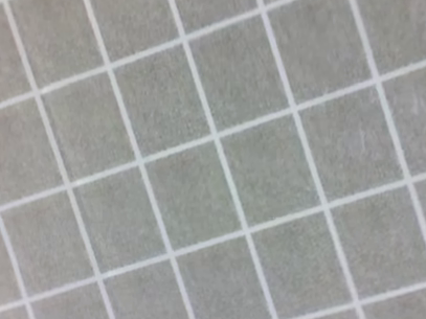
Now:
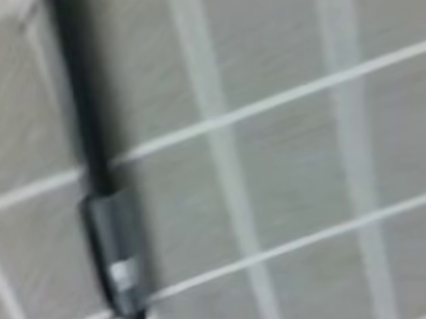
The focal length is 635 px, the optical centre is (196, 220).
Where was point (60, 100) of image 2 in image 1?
out of view
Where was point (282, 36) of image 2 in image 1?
out of view
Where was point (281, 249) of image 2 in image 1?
out of view
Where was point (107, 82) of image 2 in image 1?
out of view
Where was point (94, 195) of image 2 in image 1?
out of view
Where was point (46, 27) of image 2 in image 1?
out of view
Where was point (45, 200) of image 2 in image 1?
out of view
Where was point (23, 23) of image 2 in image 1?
out of view
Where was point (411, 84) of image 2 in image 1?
out of view
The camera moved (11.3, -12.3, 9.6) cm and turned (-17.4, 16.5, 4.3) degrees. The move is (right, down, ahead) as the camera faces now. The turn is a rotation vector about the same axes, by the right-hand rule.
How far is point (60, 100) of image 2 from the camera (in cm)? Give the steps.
In image 1: out of view, so can't triangulate
Depth ≈ 17.8 cm
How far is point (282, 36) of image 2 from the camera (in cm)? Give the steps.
In image 1: out of view, so can't triangulate
Depth ≈ 18.0 cm
